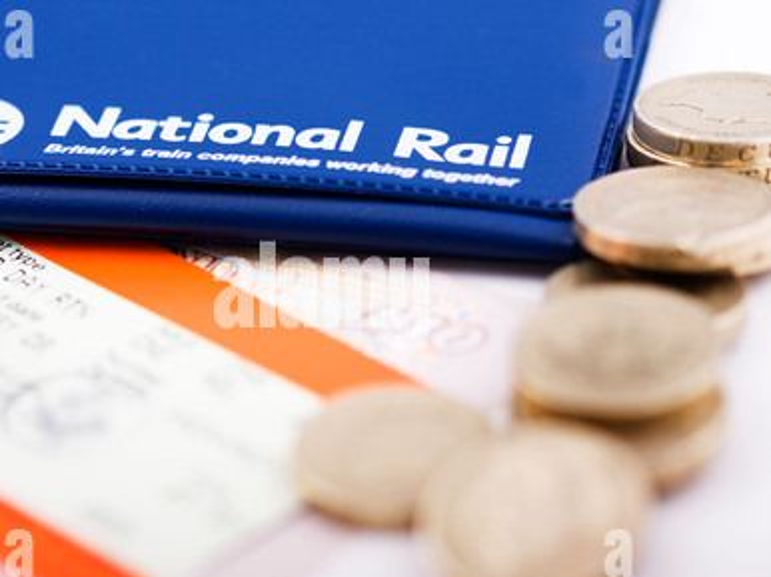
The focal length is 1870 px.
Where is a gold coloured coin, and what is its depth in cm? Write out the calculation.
Pixel: (532, 512)
Opposite edges: (420, 548), (648, 474)
Apparent size = √((648 − 420)² + (548 − 474)²) = 240 px
True size ≈ 2.2 cm
Distance from the camera = focal length × true size / apparent size = 1870 × 2.2 / 240 = 17.1 cm
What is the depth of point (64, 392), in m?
0.200
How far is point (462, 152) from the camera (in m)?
0.216
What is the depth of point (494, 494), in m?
0.177
